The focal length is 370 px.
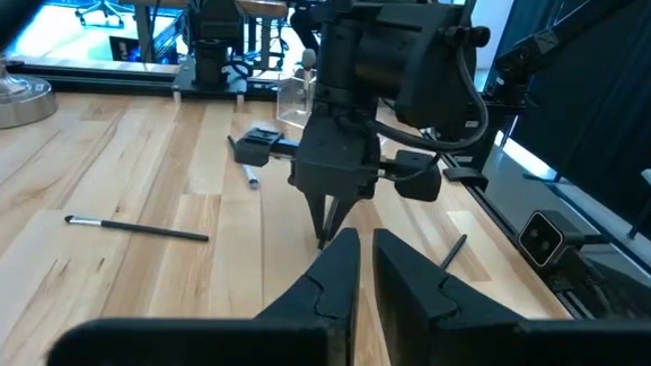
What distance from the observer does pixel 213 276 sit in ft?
1.064

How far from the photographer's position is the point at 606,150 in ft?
6.561

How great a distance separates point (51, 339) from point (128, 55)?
2.553 meters

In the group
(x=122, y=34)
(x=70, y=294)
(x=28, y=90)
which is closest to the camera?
(x=70, y=294)

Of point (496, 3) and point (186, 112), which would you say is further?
point (496, 3)

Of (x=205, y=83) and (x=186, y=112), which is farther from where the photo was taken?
(x=205, y=83)

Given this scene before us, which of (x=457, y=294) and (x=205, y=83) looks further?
(x=205, y=83)

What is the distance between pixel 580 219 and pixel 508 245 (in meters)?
2.063

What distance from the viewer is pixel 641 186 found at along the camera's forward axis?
1.833 metres

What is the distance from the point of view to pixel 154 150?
0.493m

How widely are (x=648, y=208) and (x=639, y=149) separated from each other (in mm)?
304

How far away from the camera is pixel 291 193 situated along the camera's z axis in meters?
0.444

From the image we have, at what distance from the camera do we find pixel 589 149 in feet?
6.883

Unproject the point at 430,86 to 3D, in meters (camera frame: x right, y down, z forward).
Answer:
(0.069, -0.063, 0.237)

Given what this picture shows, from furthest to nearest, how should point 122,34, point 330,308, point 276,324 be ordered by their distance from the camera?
1. point 122,34
2. point 330,308
3. point 276,324

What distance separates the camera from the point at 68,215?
1.214 ft

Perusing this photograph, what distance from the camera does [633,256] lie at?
177.8cm

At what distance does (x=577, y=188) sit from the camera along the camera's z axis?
2216 millimetres

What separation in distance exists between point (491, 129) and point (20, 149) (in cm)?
80.3

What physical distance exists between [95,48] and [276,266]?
3.730 m

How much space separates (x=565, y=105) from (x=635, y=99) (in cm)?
41.0

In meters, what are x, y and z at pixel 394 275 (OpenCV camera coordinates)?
(0.015, 0.020, 0.080)

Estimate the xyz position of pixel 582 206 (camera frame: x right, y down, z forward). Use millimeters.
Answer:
(1519, 137, 2104)
